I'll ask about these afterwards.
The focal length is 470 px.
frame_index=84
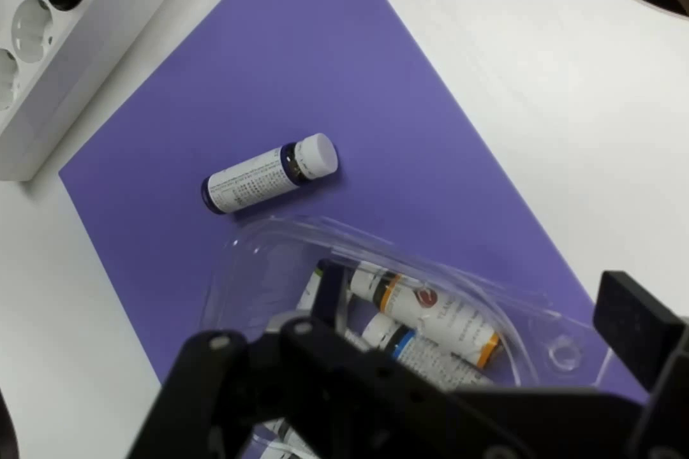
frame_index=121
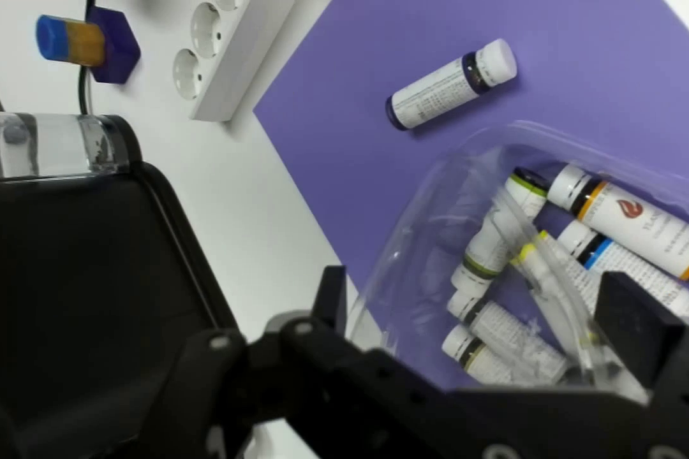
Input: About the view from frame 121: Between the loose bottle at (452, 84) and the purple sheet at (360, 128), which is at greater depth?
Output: purple sheet
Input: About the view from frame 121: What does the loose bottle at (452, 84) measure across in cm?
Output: 2.5
